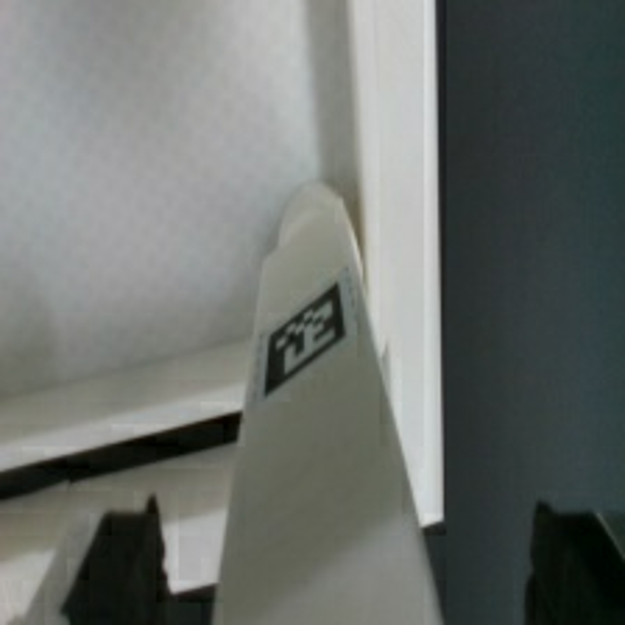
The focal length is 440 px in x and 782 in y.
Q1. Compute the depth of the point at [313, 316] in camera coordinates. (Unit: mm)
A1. 115 millimetres, roughly.

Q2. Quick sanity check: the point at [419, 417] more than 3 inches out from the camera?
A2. yes

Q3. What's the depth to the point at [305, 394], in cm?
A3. Estimated at 9.5 centimetres.

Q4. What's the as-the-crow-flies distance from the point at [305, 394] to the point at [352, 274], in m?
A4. Looks like 0.032 metres.

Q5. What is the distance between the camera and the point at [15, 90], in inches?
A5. Estimated at 6.9 inches.

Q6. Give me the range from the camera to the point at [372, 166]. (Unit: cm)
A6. Maybe 16.1 centimetres.

